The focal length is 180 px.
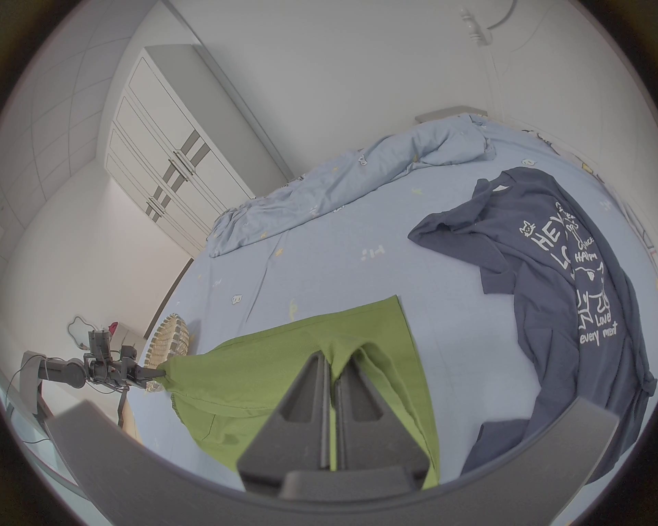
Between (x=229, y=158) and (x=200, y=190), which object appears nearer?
(x=229, y=158)

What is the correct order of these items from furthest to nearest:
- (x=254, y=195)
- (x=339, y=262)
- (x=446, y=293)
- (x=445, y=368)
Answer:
(x=254, y=195), (x=339, y=262), (x=446, y=293), (x=445, y=368)

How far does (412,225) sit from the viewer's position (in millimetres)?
355

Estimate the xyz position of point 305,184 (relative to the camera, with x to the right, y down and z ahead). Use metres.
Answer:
(-0.092, -0.326, 0.697)

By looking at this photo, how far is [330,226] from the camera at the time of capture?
502mm

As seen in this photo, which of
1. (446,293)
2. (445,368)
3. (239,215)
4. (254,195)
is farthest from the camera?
(254,195)

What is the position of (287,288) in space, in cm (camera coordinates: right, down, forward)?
(-9.7, 6.0, 41.3)

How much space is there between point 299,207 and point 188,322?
616 mm

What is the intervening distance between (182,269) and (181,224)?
6.749 ft

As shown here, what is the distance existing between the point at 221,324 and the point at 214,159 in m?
1.134

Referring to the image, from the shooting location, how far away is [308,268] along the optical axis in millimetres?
423

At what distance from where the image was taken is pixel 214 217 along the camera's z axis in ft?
4.643

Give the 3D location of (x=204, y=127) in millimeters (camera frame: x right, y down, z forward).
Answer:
(-800, -878, 818)

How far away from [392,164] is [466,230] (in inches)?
13.87

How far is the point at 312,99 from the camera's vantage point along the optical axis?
1.027 metres

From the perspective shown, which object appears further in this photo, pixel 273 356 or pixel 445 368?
pixel 273 356

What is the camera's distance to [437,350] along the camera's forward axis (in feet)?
0.631

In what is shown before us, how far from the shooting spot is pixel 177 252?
287.5 centimetres

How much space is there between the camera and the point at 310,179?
707 mm

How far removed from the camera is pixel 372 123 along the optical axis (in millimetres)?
1108

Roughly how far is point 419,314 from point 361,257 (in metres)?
0.171

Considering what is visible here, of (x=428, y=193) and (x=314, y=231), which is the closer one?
(x=428, y=193)

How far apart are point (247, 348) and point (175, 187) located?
1680 mm
